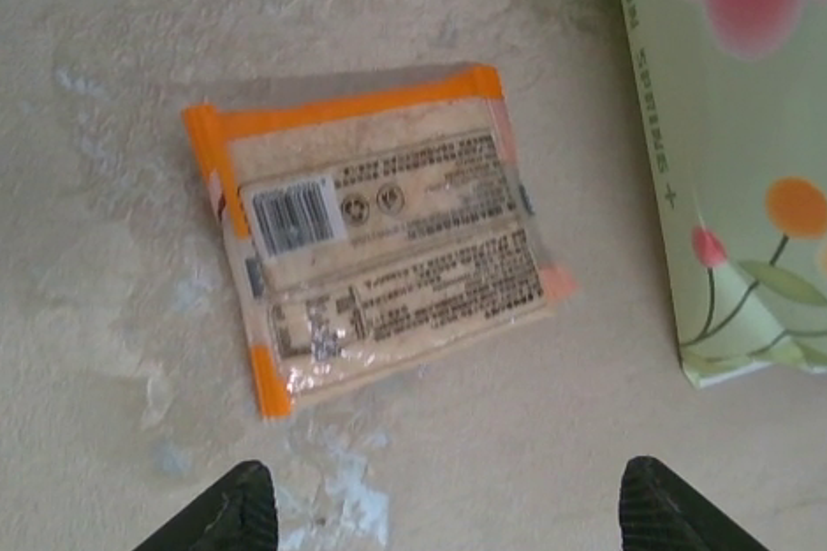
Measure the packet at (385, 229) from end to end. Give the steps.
Physical size: about 7.2 cm
Endpoints: (350, 96), (419, 359)
Apparent size = sqrt((419 - 350)^2 + (359 - 96)^2) = 272 px
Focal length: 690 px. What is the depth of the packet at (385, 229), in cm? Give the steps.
Depth = focal length * physical size / apparent size = 690 * 7.2 / 272 = 18.3 cm
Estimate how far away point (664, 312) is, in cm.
24.1
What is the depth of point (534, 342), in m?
0.21
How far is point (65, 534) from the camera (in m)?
0.15
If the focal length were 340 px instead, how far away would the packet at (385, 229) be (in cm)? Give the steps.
Depth = focal length * physical size / apparent size = 340 * 7.2 / 272 = 9.0 cm
